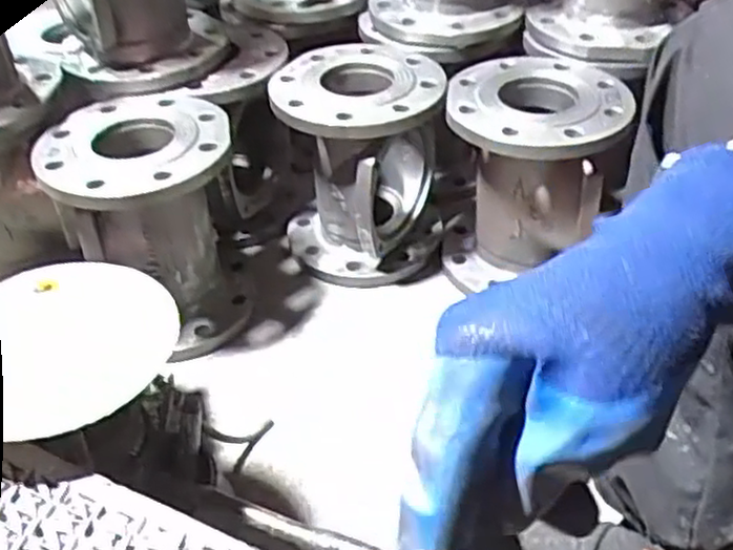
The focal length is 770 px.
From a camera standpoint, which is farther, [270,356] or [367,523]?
[270,356]

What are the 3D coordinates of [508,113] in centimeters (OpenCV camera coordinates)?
(14.7, -16.7, 79.3)

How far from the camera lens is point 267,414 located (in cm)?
78.4

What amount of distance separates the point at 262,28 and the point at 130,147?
294 mm

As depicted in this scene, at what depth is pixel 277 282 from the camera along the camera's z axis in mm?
950

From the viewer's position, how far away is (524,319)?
0.237m

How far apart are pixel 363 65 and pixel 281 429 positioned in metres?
0.422

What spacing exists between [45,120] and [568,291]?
0.705 metres

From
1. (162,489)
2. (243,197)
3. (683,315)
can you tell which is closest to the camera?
(683,315)

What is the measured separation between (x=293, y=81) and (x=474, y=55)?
22.8 centimetres

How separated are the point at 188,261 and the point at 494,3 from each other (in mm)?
495

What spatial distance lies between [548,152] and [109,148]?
1.398 feet

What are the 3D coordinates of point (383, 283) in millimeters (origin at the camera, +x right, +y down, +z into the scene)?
(21, 11, 920)

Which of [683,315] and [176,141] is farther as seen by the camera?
[176,141]

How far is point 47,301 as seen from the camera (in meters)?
0.567

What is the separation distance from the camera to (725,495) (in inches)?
18.12

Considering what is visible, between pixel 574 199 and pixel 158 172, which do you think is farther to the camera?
pixel 574 199

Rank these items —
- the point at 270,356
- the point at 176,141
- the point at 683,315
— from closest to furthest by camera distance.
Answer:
the point at 683,315
the point at 176,141
the point at 270,356

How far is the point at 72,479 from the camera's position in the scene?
481 mm

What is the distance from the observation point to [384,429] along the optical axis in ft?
2.547

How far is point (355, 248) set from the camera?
936mm

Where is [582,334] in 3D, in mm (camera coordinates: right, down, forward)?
(64, 18, 228)

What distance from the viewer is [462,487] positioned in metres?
0.239
